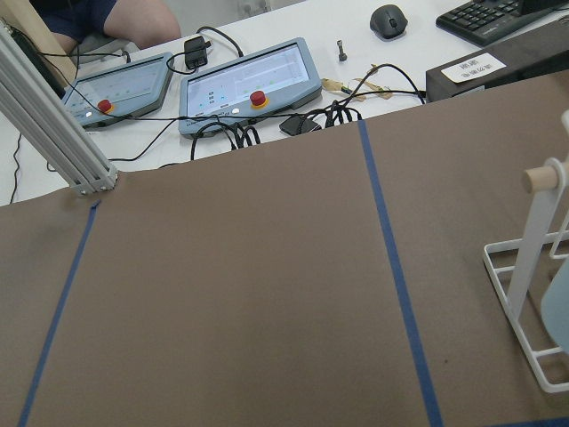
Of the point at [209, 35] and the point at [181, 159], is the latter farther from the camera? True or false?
False
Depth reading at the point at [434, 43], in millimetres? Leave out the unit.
825
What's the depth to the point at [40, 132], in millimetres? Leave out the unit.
533
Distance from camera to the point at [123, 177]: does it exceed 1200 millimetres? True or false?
False
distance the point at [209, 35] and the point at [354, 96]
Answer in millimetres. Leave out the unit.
557
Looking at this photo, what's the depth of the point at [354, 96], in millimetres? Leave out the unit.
771
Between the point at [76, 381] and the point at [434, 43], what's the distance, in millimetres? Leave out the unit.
832
